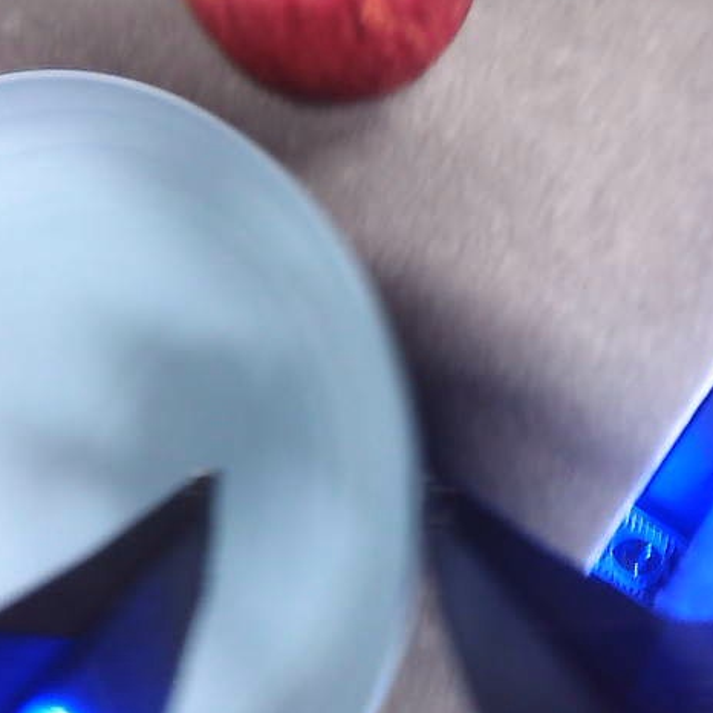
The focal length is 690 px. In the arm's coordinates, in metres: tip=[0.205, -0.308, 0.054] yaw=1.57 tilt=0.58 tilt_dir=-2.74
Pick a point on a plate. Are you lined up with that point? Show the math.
Plate: pixel (87, 305)
Going straight down, the gripper lands at: (358, 486)
Offset right in the picture ≈ -0.078 m
Offset up in the picture ≈ 0.050 m
Picture right, in the arm's axes = (cos(yaw), sin(yaw)) = (cos(1.57), sin(1.57)) = (0.001, 1.000)
Picture up, in the arm's axes = (-sin(yaw), cos(yaw)) = (-1.000, 0.001)
Move = offset right × picture right + offset up × picture up = -0.078 × (0.001, 1.000) + 0.050 × (-1.000, 0.001) = (-0.050, -0.078) m
New position = tip + move = (0.205, -0.308) + (-0.050, -0.078) = (0.155, -0.386) m
Distance to move = √((-0.050)² + (-0.078)²) = 0.093 m
Lined up (within 0.02 m)? 0.093 ≥ 0.02, so no
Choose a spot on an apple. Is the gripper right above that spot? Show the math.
Apple: pixel (315, 40)
Going straight down, the gripper lands at: (358, 486)
Offset right in the picture ≈ -0.004 m
Offset up in the picture ≈ 0.103 m
Picture right, in the arm's axes = (cos(yaw), sin(yaw)) = (cos(1.57), sin(1.57)) = (0.001, 1.000)
Picture up, in the arm's axes = (-sin(yaw), cos(yaw)) = (-1.000, 0.001)
Move = offset right × picture right + offset up × picture up = -0.004 × (0.001, 1.000) + 0.103 × (-1.000, 0.001) = (-0.103, -0.004) m
New position = tip + move = (0.205, -0.308) + (-0.103, -0.004) = (0.102, -0.312) m
Distance to move = √((-0.103)² + (-0.004)²) = 0.103 m
Lined up (within 0.02 m)? 0.103 ≥ 0.02, so no
